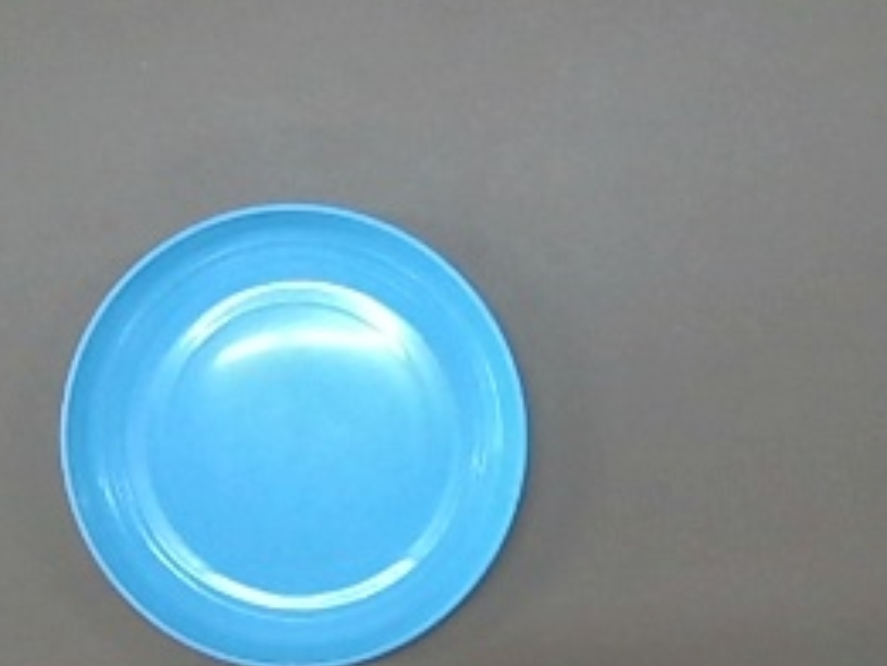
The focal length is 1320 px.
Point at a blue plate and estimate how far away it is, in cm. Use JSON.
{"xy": [297, 433], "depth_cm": 57.5}
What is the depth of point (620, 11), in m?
0.57
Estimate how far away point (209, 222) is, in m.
0.55
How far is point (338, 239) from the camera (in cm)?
56.2
